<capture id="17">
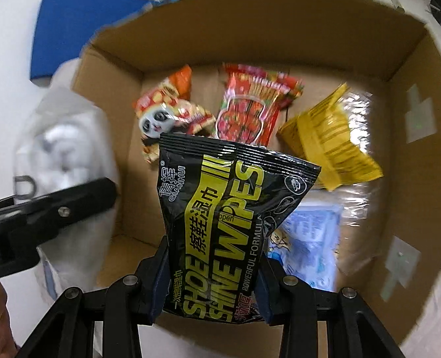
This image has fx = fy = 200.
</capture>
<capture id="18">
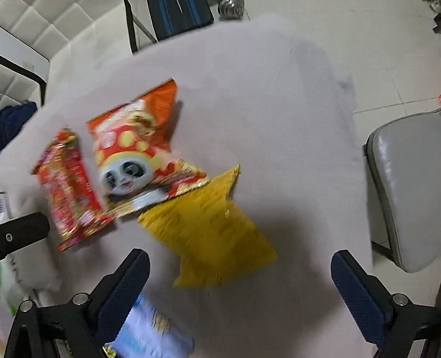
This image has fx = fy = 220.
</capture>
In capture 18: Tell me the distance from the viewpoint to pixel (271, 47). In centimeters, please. It's about 16.9 cm away.
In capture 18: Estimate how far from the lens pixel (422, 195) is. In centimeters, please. It's roughly 37.2 cm from the lens.
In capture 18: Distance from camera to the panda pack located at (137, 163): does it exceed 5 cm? Yes
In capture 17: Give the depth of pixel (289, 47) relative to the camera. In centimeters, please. About 16.1 cm.
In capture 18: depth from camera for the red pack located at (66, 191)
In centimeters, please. Approximately 16.8 cm.
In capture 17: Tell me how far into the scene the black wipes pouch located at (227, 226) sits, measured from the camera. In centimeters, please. Depth: 8.3 cm.
